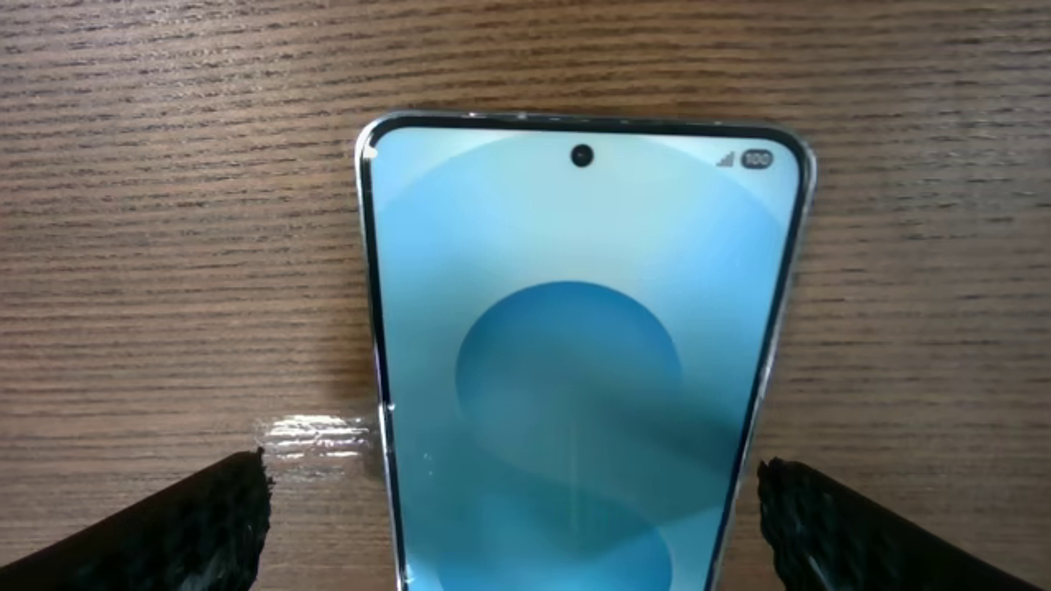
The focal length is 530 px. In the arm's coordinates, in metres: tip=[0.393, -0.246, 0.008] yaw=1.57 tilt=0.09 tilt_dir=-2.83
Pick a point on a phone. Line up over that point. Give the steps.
Phone: at (585, 329)
Spot straight below the gripper: (522, 443)
Offset right in the picture ≈ 0.012 m
Offset up in the picture ≈ 0.026 m
Picture right, in the arm's axes = (cos(yaw), sin(yaw)) = (cos(1.57), sin(1.57)) = (0.001, 1.000)
Picture up, in the arm's axes = (-sin(yaw), cos(yaw)) = (-1.000, 0.001)
Move = offset right × picture right + offset up × picture up = 0.012 × (0.001, 1.000) + 0.026 × (-1.000, 0.001) = (-0.026, 0.012) m
Target = tip + move = (0.393, -0.246) + (-0.026, 0.012) = (0.367, -0.234) m
Distance to move = √((-0.026)² + 0.012²) = 0.029 m
Lined up already (within 0.02 m)? 0.029 ≥ 0.02, so no
